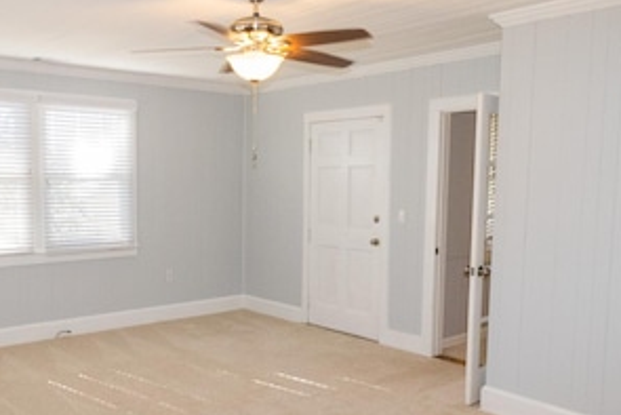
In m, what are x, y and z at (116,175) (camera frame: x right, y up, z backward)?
(-1.88, 0.30, -5.90)

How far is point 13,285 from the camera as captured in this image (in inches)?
206

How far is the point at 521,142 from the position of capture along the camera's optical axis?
161 inches

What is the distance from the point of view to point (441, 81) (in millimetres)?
5356

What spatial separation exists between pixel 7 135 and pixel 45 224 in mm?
842

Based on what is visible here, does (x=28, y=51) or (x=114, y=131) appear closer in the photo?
(x=28, y=51)

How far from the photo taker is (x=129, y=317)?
236 inches

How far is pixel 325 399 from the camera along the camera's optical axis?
14.1 feet

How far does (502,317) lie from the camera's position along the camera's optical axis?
4179 millimetres

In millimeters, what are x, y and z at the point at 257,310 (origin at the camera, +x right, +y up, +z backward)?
(-601, -1143, -6861)

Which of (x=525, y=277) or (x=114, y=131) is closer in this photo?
(x=525, y=277)

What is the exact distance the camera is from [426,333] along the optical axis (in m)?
5.46

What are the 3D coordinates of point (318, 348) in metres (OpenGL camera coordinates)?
(0.05, -1.25, -5.55)

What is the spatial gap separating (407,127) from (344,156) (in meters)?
0.76

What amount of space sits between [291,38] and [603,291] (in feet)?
7.43

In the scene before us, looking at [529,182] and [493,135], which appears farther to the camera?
[493,135]

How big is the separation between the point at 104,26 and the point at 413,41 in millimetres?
2243

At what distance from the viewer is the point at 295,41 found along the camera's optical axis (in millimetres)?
3135

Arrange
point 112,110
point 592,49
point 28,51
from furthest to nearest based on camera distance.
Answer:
point 112,110
point 28,51
point 592,49

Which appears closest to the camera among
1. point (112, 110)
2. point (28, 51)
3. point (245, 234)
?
point (28, 51)

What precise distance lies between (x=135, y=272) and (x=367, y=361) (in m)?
2.43

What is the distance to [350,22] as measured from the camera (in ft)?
13.6

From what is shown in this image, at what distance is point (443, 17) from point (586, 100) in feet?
3.22
